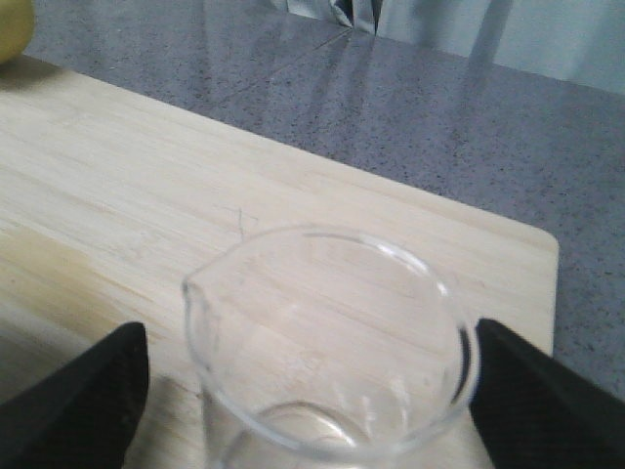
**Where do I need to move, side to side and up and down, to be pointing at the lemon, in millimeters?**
157 mm left and 82 mm up

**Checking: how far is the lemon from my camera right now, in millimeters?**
254 mm

